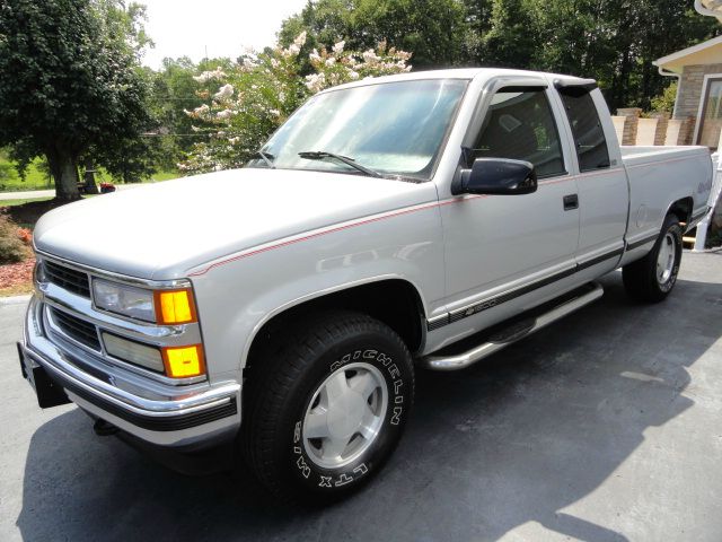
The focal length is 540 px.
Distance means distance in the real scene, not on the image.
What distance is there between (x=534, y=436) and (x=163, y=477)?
79.2 inches

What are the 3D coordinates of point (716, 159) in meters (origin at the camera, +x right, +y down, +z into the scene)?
(5.04, -1.57, 7.61)

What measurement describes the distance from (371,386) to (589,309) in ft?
10.7

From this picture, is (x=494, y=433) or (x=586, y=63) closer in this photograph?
(x=494, y=433)

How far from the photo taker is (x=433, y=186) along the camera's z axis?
2613 millimetres

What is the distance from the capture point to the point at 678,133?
1484cm

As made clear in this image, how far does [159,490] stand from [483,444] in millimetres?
1698

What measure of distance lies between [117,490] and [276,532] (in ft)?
2.96

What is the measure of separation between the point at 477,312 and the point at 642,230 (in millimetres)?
2231

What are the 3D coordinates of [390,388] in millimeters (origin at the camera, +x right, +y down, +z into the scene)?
(144, 568, 2592)

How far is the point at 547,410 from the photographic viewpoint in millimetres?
3279

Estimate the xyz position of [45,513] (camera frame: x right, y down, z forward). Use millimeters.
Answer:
(-1487, 1141, 2535)

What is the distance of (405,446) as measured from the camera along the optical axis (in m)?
2.94

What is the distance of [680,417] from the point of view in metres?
3.17

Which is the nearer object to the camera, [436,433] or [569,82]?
[436,433]

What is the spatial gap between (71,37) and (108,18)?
2.38 metres

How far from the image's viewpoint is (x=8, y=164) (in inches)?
1962

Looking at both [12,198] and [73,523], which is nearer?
[73,523]

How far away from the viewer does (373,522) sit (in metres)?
2.39

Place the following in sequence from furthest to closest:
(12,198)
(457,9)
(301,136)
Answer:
(457,9) → (12,198) → (301,136)

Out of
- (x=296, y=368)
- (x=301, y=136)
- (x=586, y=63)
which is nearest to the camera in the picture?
(x=296, y=368)

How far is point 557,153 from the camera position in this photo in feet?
11.3

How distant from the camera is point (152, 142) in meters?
35.1
